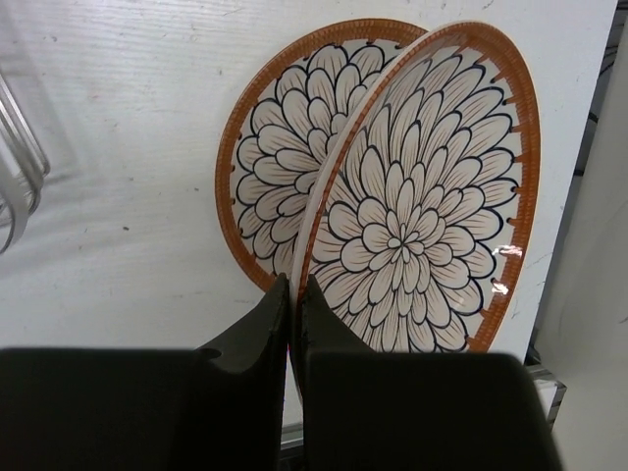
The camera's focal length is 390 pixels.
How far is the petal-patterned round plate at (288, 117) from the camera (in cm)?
25.3
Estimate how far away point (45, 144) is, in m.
0.231
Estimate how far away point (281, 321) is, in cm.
10.3
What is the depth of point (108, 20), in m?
0.218
